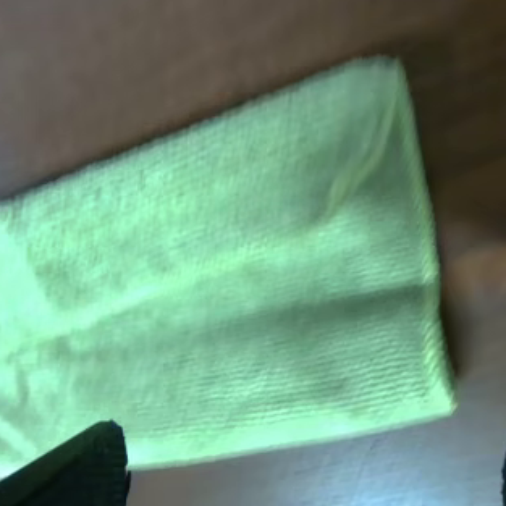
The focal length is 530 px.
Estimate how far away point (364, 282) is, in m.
0.179
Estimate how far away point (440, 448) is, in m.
0.172
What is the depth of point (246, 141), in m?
0.189
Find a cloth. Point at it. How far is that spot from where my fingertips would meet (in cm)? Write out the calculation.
Where the fingertips would meet: at (312, 470), depth: about 9.5 cm
Cloth: at (186, 296), depth: about 20.1 cm
Ahead = object depth - fingertip depth = 20.1 - 9.5 = 10.6 cm
Right of the fingertips: about -4.8 cm
Down from the fingertips: about -2.7 cm
Total distance = sqrt(ahead^2 + right^2 + down^2) = sqrt(10.6^2 + (-4.8)^2 + (-2.7)^2) = 11.9 cm
